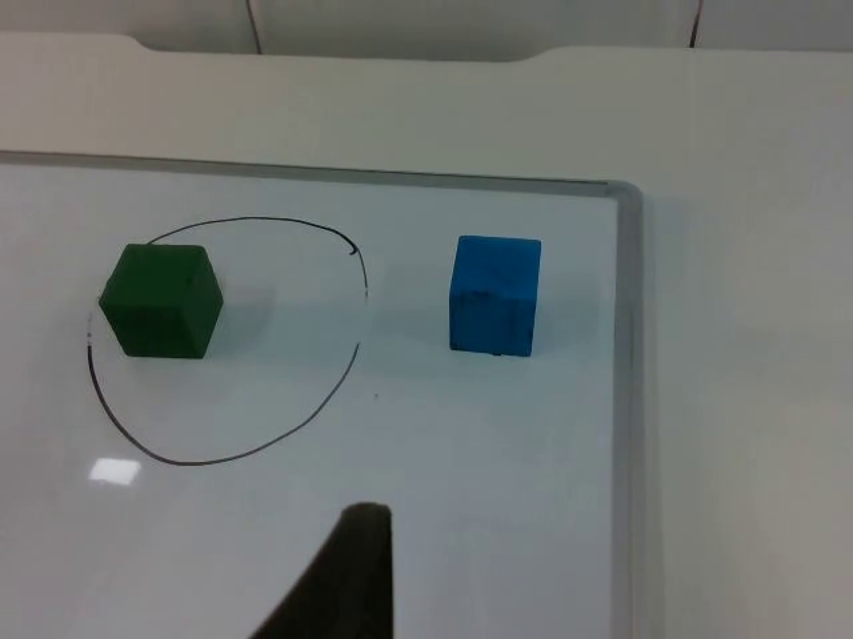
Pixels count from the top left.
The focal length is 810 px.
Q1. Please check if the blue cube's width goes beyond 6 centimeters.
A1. nope

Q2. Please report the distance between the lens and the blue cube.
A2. 44.3 centimeters

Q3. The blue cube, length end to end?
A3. 6.8 centimeters

